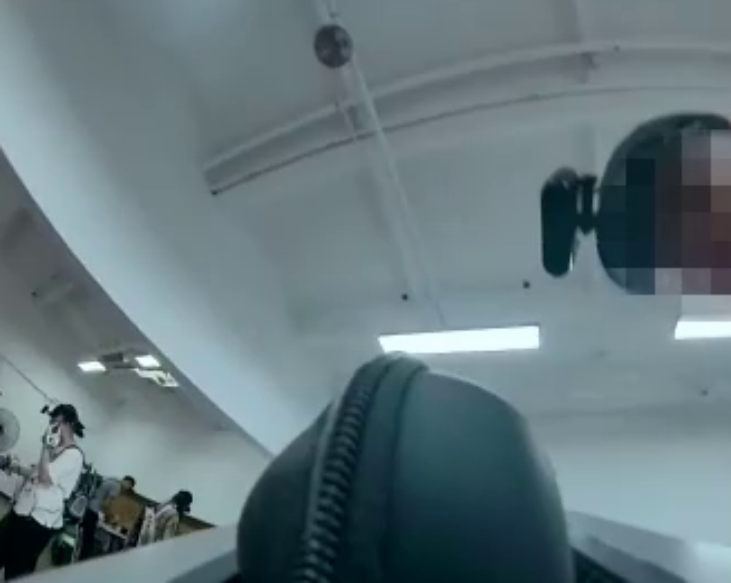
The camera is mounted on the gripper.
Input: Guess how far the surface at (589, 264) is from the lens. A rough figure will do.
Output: ~220 centimetres
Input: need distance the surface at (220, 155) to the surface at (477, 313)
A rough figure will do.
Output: ~246 centimetres
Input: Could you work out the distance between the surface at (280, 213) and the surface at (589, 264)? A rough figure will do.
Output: ~252 centimetres
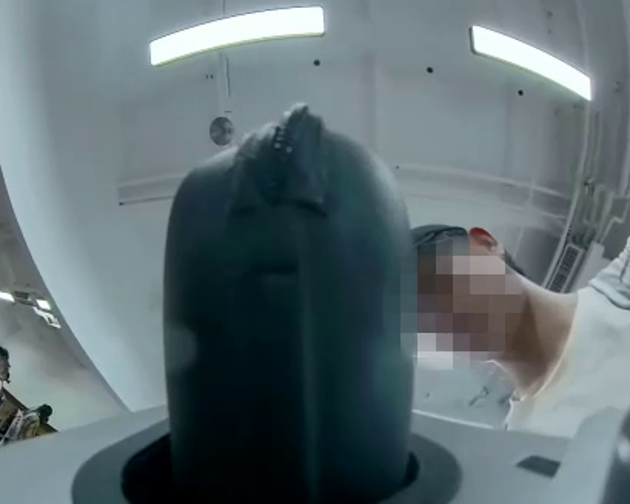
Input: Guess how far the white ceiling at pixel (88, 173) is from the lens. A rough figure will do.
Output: ~167 centimetres
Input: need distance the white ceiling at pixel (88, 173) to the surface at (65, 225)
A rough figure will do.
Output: ~62 centimetres
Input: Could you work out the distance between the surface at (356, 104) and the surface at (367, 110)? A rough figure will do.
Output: ~11 centimetres
